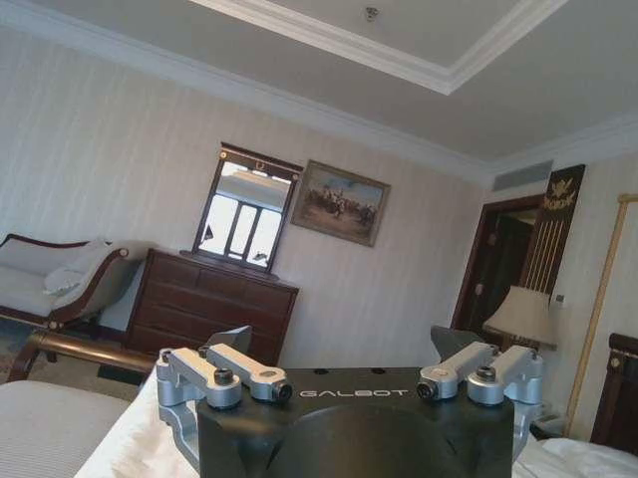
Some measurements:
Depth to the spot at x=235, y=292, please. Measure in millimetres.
2988 millimetres
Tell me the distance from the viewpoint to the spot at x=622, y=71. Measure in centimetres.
201.6 centimetres
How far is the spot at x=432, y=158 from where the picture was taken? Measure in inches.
146.5 inches
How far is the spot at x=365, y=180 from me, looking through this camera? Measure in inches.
142.5 inches
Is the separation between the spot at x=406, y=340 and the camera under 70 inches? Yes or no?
No
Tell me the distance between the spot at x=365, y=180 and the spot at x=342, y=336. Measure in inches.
56.9 inches
